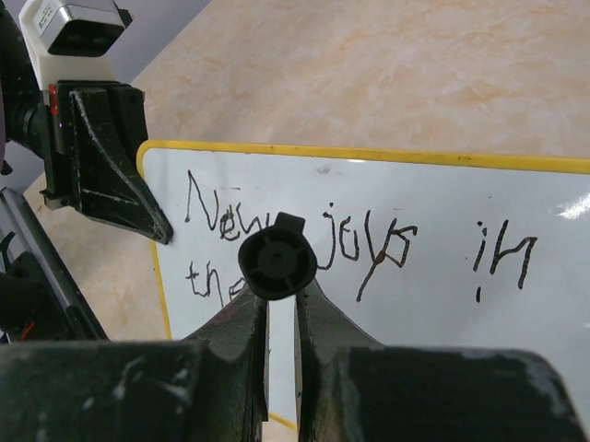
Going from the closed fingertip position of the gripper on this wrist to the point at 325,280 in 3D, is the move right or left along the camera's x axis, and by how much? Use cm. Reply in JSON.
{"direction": "right", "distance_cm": 2.3}

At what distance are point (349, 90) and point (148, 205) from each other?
0.29m

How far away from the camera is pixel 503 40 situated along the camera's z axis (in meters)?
0.39

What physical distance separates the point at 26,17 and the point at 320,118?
29.2 centimetres

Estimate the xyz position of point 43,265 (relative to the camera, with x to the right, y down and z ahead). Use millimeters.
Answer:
(-357, 59, 508)

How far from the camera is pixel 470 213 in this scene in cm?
18.0

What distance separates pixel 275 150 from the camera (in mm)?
226

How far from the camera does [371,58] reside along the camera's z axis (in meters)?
0.46

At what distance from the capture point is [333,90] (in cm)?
45.3

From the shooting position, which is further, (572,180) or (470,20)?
(470,20)

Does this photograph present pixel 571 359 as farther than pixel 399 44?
No

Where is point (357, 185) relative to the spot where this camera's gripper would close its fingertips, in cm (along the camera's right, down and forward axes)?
(3.9, -4.2, 5.6)

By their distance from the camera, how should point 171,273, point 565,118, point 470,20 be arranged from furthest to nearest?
point 470,20
point 565,118
point 171,273

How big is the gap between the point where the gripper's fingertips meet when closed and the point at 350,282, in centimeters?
8.2

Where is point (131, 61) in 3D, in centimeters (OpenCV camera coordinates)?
(-31.4, -31.3, 68.7)

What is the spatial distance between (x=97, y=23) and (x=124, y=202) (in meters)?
0.12

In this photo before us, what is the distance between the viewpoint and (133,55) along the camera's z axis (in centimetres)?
68.5

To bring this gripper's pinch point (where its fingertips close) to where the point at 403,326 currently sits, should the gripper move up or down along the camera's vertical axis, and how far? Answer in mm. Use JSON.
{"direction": "down", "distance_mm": 40}

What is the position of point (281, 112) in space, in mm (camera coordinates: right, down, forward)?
(-17, -145, 471)

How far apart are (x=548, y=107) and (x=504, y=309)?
254 mm

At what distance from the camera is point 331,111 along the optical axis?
0.44 m

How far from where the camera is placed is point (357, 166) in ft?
0.67

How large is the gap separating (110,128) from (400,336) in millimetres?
246

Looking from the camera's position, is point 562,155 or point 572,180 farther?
point 562,155

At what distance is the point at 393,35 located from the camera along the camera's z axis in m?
0.46

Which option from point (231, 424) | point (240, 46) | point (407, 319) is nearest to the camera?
point (231, 424)

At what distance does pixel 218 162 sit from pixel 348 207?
0.10m
